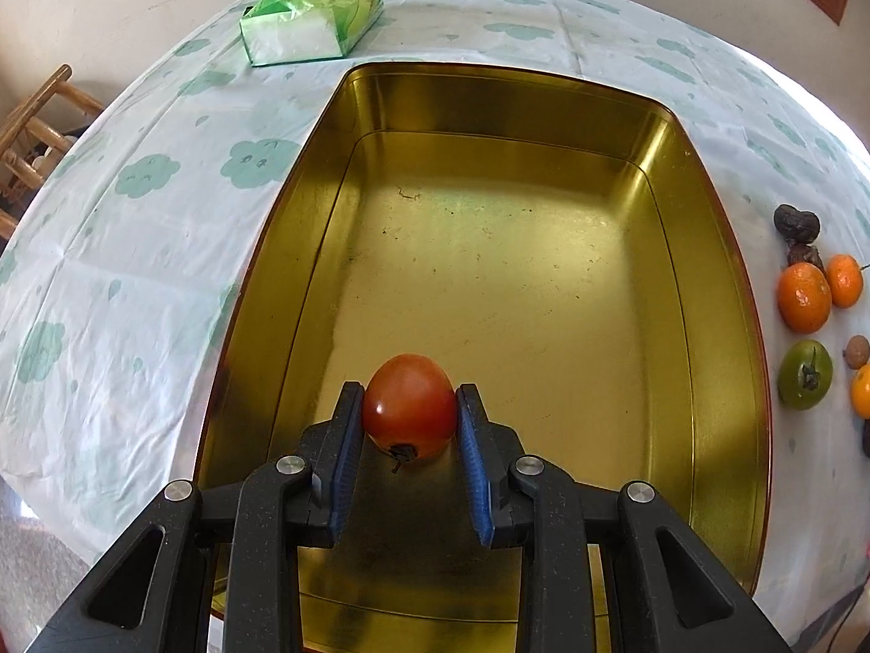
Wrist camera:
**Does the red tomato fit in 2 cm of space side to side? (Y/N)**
N

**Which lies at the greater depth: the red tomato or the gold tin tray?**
The gold tin tray

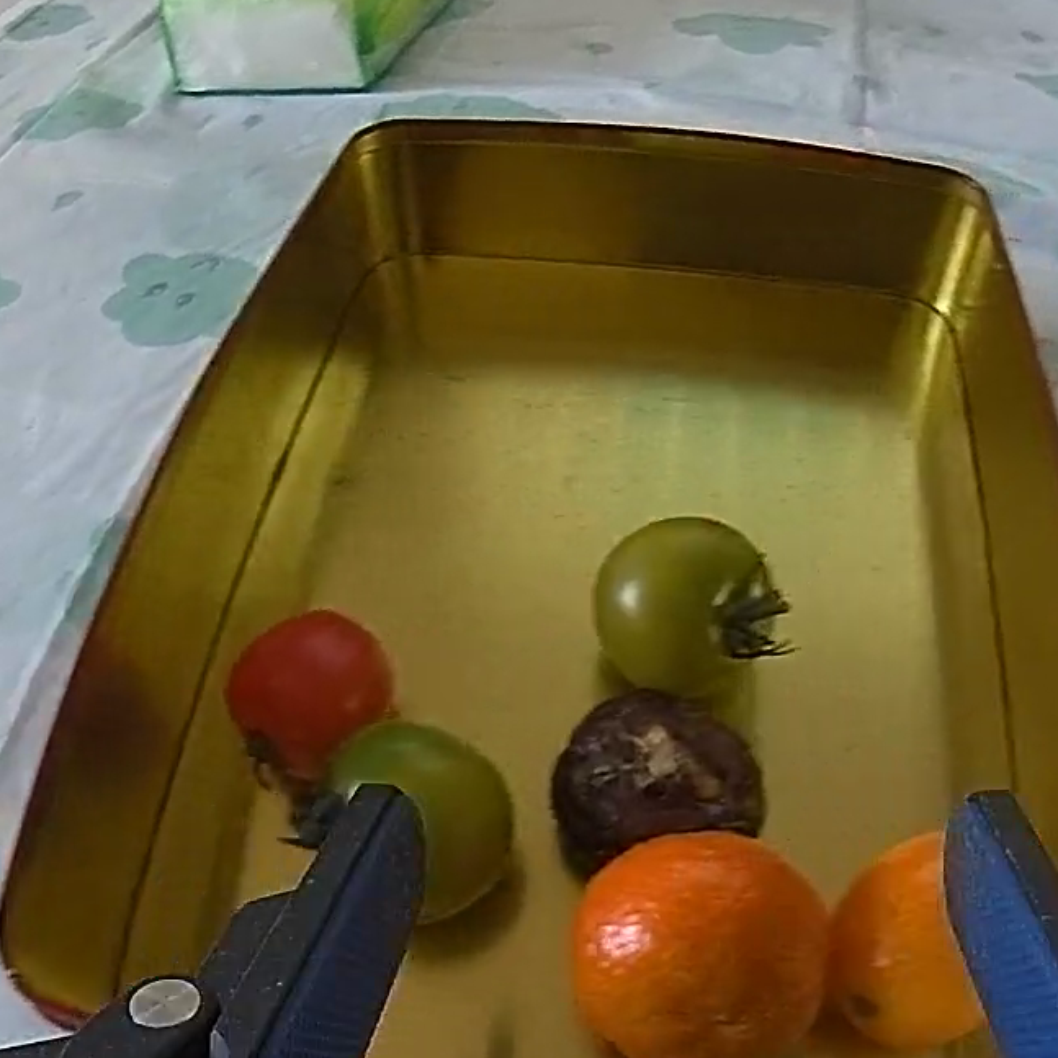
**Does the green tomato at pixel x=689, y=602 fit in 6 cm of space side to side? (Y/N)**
Y

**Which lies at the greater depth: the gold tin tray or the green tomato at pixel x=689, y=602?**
The gold tin tray

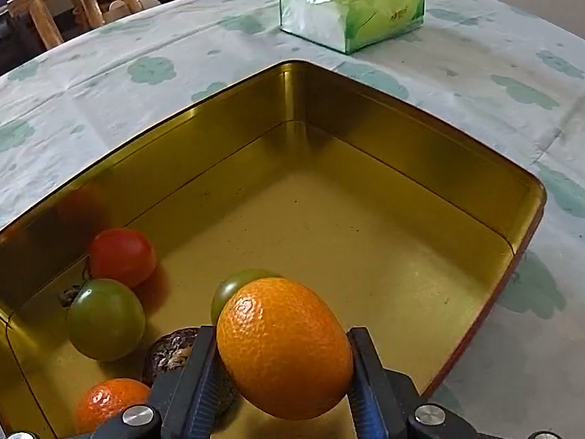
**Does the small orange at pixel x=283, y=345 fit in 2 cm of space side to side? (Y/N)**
N

